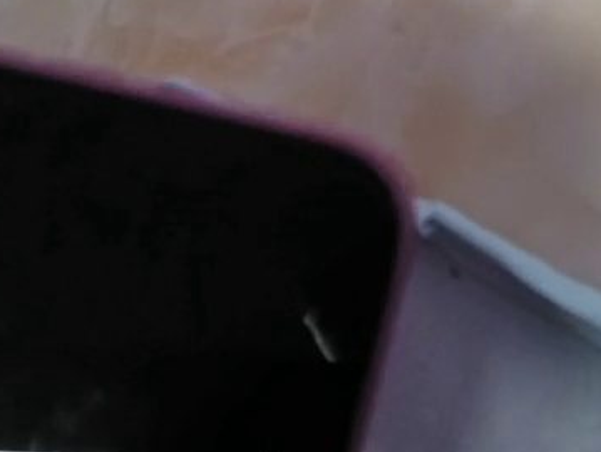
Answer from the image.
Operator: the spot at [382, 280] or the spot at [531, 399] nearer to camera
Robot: the spot at [382, 280]
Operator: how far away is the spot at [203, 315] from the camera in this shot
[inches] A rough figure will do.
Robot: 4 inches
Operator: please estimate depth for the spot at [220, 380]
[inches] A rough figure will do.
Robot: 4 inches
